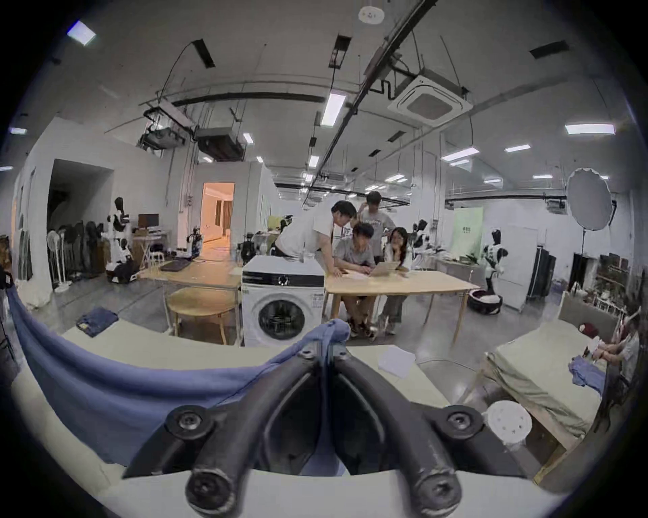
From where this photo was taken, how far away is the white washing machine at pixel <282, 302> (meters)? Reply in plain English.
Estimated at 1.32 meters.
the depth at the spot at pixel <434, 333> (meters)? Reply in plain English.
The spot at pixel <434, 333> sits about 2.12 meters away.
Checking: how far is the white washing machine at pixel <282, 302> from the spot at pixel <222, 220> (meters)? Reply in plain English.
Just about 5.72 meters.
The spot at pixel <257, 195> vs the spot at pixel <353, 329>, which is nearer the lens? Reply in plain English.
It looks like the spot at pixel <353, 329> is nearer.
In the actual world, the spot at pixel <353, 329> is how far from the spot at pixel <257, 195> (meters)? Reply in plain English.
Around 5.19 meters, point to point.
What's farther from the viewpoint: the spot at pixel <420, 314> or the spot at pixel <166, 208>? Reply in plain English.
The more distant is the spot at pixel <166, 208>.
The spot at pixel <222, 220> farther than the spot at pixel <478, 362> by (meters)? Reply in plain English.
The spot at pixel <222, 220> is 4.40 meters farther back.
